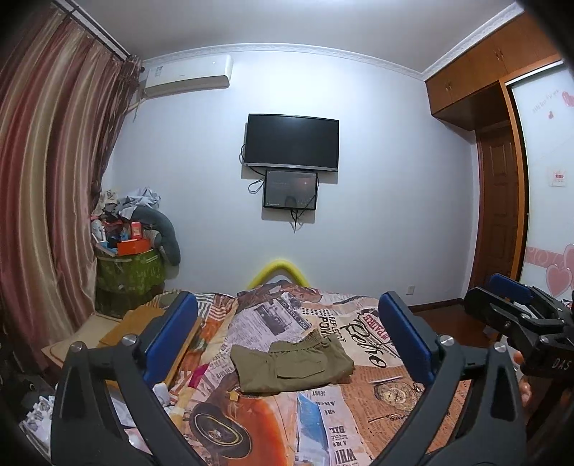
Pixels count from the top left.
Input: Confirm or deny: the smaller screen seen at column 291, row 190 is wider than 16 cm. (Y/N)
Output: Y
Input: What's the 3D distance the black TV seen at column 291, row 142 to the pants seen at column 292, row 366?
Output: 150.8 cm
Input: whats closer to the camera the bed seen at column 377, row 405 or the pants seen at column 292, row 366
Output: the bed
Input: Where along the depth axis is the black TV seen at column 291, row 142, counting from the camera?
Output: 159.3 cm
Input: Can you measure the smaller screen seen at column 291, row 190 to the bed seen at column 377, row 405?
Output: 146.8 cm
